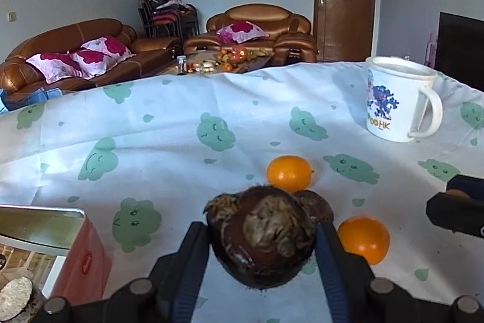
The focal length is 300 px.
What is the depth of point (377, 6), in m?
3.697
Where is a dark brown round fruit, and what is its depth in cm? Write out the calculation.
Pixel: (263, 239)
Edge pixels: (212, 249), (313, 225)
Size in pixels = √((313 − 212)² + (249 − 225)²) = 104 px
Physical size ≈ 4.0 cm
Distance = focal length × physical size / size in pixels = 300 × 4.0 / 104 = 11.5 cm
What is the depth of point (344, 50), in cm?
406.2
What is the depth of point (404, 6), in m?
2.795
